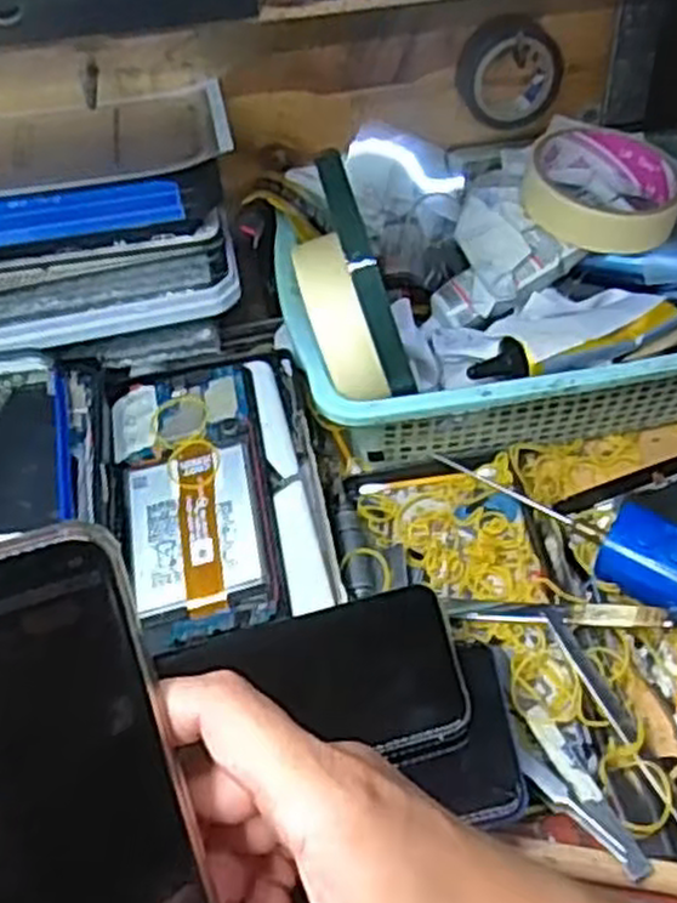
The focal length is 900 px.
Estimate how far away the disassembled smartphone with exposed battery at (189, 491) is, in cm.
42.8
